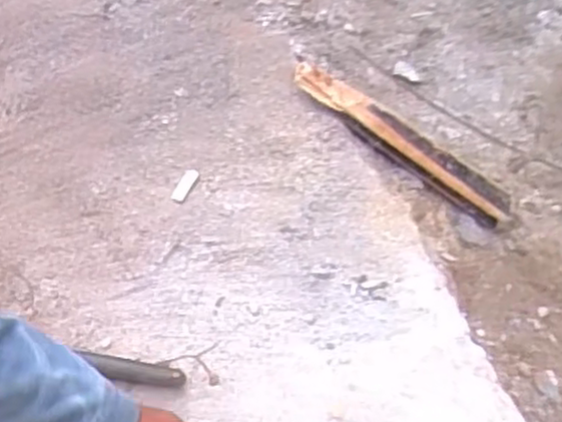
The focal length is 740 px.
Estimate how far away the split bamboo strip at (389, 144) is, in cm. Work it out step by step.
Endpoints: (295, 68), (512, 220)
Actual size: about 24.1 cm
Size in pixels = sqrt((512 - 295)^2 + (220 - 68)^2) = 265 px
Depth = focal length * actual size / size in pixels = 740 * 24.1 / 265 = 67.3 cm
